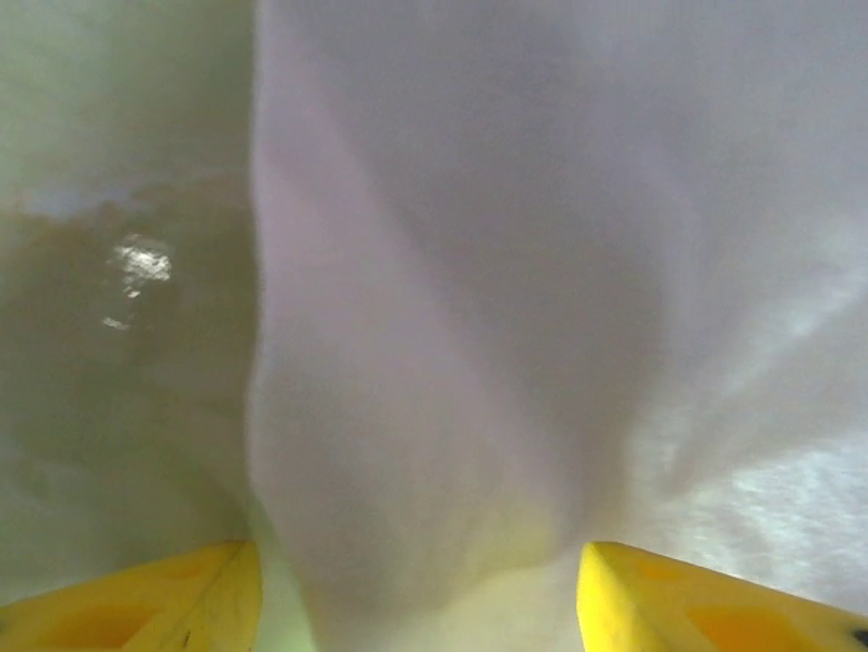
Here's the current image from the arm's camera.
Tell me the gap between the fingertips and the wrinkled white t-shirt seen at [569, 244]. Answer: ~5.2 centimetres.
